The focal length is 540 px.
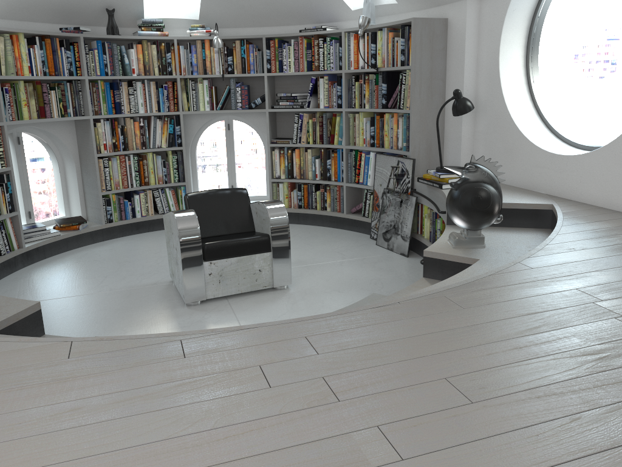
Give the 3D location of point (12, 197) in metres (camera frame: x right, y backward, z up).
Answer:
(-2.60, -4.69, 0.17)

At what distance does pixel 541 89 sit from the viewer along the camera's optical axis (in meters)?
19.2

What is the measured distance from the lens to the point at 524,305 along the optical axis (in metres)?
1.99

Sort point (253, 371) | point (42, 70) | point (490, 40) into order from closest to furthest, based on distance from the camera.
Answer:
1. point (253, 371)
2. point (490, 40)
3. point (42, 70)

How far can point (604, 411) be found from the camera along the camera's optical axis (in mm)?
1340

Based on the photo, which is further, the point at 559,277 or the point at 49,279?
the point at 49,279

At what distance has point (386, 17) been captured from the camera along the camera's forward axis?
17.6 ft

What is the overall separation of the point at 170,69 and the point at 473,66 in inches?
122

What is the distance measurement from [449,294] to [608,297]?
59 cm

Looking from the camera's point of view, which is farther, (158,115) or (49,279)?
(158,115)

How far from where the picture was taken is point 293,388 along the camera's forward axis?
1479mm

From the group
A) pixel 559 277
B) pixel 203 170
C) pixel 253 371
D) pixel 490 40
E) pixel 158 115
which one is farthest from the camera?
pixel 203 170

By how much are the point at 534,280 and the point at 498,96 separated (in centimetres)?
253

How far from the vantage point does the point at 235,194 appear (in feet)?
14.4

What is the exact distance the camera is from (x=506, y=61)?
14.2ft

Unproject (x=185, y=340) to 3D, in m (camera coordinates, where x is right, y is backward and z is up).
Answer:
(-0.41, -1.78, -0.41)

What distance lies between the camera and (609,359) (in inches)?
62.6

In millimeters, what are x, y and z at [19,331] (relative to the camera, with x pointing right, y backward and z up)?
(-1357, -2503, -528)

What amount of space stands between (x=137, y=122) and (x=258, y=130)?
4.63ft

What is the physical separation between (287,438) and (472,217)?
2212mm

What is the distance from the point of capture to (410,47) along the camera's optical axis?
4.70 metres

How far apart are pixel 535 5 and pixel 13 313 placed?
414 centimetres

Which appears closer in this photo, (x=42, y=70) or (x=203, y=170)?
(x=42, y=70)
